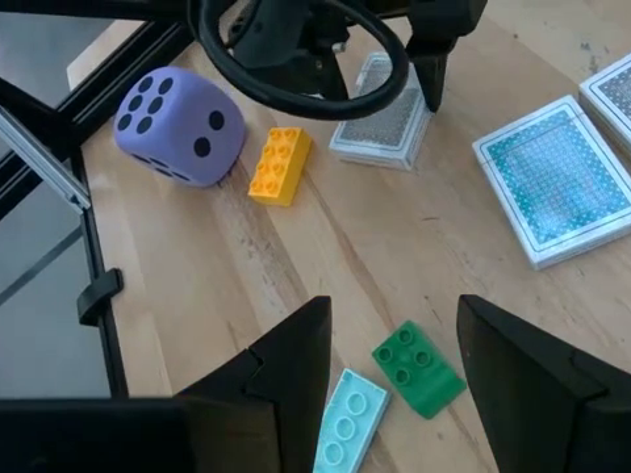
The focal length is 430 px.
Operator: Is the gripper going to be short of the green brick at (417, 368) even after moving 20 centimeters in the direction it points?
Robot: no
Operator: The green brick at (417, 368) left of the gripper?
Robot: no
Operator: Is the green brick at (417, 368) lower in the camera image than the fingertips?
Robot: yes
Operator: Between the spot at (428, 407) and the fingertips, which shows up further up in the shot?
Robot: the fingertips
